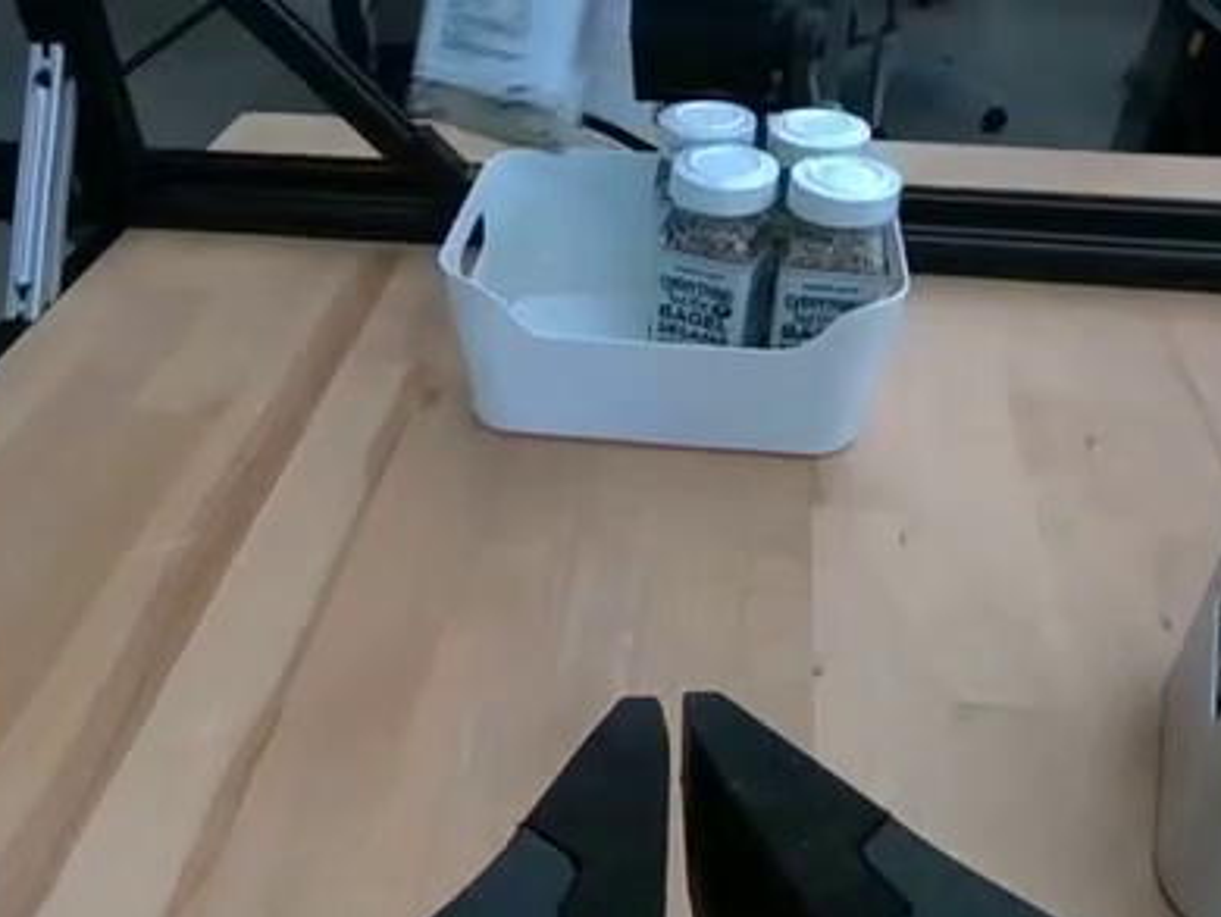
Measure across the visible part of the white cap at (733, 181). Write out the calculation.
Real span ~ 4.4 cm
Edge pixels: (671, 181), (777, 181)
Apparent span = 777 - 671 = 106 px
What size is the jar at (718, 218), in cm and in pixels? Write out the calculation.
Real span ~ 8.2 cm
Edge pixels: (710, 341), (724, 144)
Apparent span = sqrt((724 - 710)**2 + (341 - 144)**2) = 197 px
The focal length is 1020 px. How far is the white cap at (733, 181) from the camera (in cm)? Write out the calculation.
Depth = focal length * real span / apparent span = 1020 * 4.4 / 106 = 42.3 cm
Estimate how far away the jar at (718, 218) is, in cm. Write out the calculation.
Depth = focal length * real span / apparent span = 1020 * 8.2 / 197 = 42.5 cm
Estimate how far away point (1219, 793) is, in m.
0.270
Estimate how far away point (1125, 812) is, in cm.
32.4
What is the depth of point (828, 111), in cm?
45.5
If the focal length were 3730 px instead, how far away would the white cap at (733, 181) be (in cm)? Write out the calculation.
Depth = focal length * real span / apparent span = 3730 * 4.4 / 106 = 154.8 cm
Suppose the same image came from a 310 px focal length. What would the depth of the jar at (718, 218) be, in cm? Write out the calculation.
Depth = focal length * real span / apparent span = 310 * 8.2 / 197 = 12.9 cm
